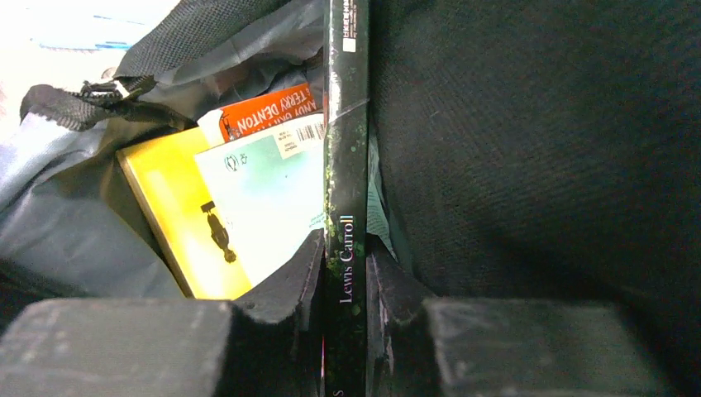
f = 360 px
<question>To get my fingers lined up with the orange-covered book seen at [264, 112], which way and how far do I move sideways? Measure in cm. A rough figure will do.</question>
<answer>left by 6</answer>
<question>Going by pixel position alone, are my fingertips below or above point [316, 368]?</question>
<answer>above</answer>
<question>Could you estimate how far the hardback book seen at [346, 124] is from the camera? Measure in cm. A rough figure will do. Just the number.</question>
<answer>11</answer>
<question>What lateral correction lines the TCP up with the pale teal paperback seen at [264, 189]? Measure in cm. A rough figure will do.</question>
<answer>left by 6</answer>
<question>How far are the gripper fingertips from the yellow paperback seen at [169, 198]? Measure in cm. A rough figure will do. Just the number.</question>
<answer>17</answer>
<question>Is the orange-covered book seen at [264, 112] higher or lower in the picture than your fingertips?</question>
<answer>higher</answer>
